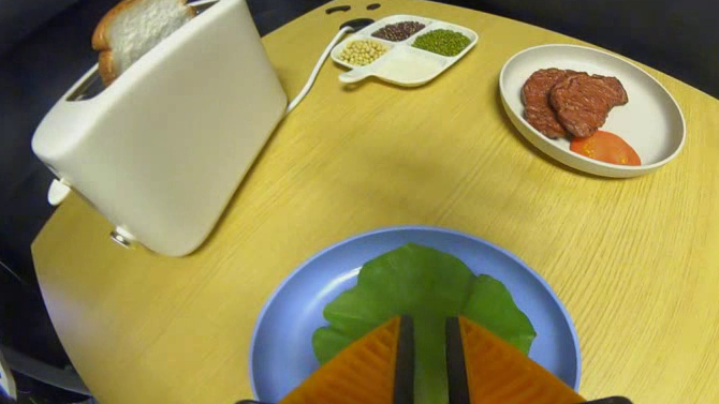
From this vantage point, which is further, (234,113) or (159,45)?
(234,113)

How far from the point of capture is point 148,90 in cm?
19.3

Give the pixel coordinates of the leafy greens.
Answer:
(414, 290)

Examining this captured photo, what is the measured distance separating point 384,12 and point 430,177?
401 millimetres

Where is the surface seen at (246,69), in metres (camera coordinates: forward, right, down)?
(0.279, -0.105, -0.130)

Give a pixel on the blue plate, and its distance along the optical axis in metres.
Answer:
(285, 333), 0.208 metres

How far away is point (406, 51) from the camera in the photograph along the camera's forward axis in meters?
0.378

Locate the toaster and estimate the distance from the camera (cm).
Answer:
(167, 130), 22.1 cm

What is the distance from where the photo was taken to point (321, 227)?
0.279 metres

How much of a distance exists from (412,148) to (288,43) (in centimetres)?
32.8

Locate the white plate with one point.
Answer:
(650, 108)

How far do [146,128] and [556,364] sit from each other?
1.015 ft

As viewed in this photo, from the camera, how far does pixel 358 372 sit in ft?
0.341

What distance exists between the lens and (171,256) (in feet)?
0.968

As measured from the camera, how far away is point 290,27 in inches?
20.83

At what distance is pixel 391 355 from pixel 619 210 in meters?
0.235

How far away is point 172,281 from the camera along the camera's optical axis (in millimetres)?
281

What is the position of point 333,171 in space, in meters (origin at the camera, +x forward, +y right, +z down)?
(0.310, -0.024, -0.030)

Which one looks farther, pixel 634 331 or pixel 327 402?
pixel 634 331

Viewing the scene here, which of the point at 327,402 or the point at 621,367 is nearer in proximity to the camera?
the point at 327,402

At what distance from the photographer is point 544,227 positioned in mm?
238
